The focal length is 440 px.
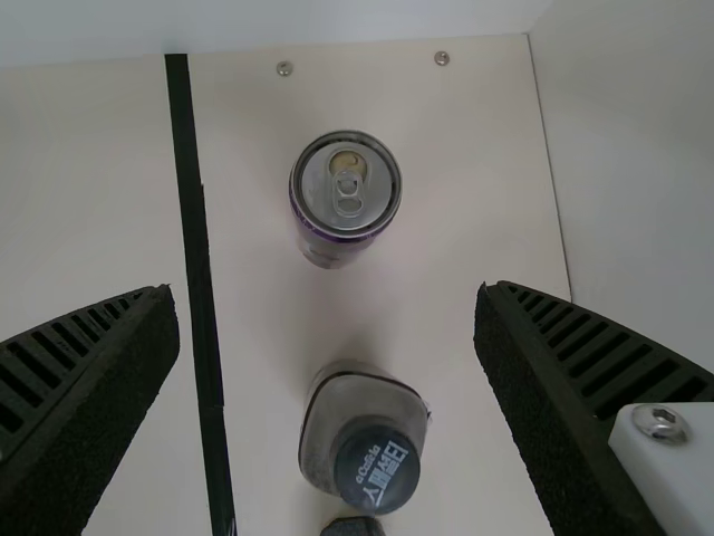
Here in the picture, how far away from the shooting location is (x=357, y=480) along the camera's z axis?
190 millimetres

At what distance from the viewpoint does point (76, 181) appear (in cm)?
34.8

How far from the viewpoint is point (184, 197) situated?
356mm

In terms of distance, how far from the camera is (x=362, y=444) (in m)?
0.19

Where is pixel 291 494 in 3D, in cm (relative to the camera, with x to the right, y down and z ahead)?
(-5.2, 17.8, 34.3)

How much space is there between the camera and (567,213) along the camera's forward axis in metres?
0.38

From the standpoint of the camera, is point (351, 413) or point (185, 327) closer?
point (351, 413)

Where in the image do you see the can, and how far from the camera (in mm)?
[347, 190], 216 mm

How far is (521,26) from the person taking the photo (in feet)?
1.28

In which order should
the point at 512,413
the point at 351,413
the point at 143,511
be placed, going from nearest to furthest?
the point at 512,413, the point at 351,413, the point at 143,511

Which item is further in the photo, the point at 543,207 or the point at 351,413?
the point at 543,207

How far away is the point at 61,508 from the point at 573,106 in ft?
1.31

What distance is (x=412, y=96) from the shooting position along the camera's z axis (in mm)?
384

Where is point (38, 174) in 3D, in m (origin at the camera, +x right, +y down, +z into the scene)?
(-0.255, -0.074, 0.346)

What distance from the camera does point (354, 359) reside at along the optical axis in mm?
358

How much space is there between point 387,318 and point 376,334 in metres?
0.02

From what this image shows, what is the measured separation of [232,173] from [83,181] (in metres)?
0.12

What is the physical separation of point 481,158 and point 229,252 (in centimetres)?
23.1
